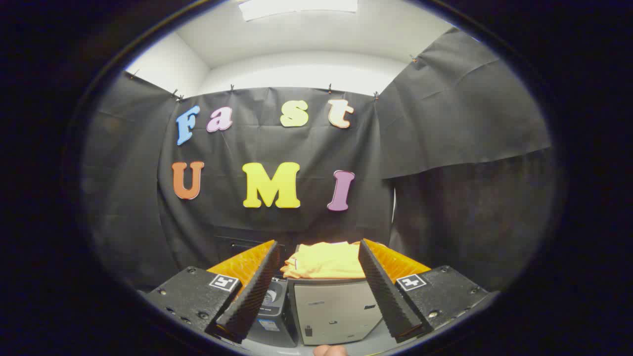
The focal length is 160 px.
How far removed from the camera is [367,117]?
1.069m

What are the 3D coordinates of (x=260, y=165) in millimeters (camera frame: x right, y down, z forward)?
(-371, -100, 925)

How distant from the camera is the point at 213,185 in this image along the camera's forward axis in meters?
0.899

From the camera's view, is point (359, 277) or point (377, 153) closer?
point (359, 277)

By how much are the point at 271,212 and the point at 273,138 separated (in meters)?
0.539

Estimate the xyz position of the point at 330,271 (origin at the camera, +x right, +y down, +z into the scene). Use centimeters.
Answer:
(2.6, 29.5, 37.7)

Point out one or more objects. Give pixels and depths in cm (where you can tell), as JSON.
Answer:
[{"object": "folded yellow garment", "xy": [324, 260], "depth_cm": 43.4}, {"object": "pale box-shaped cabinet", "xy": [334, 309]}, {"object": "small dark washing machine", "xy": [274, 316]}]

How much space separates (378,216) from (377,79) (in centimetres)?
140.8

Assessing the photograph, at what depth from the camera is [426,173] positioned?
2.223 feet

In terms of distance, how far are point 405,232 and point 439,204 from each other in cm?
29.8

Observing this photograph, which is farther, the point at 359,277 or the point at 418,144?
the point at 418,144

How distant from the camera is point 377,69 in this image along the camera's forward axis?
3.794 feet

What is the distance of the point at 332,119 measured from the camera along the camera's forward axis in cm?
103.4

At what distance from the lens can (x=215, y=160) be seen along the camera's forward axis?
2.971 feet

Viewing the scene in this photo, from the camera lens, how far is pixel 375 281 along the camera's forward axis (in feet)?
0.289

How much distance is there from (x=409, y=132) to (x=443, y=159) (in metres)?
0.302

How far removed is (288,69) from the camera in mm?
1046
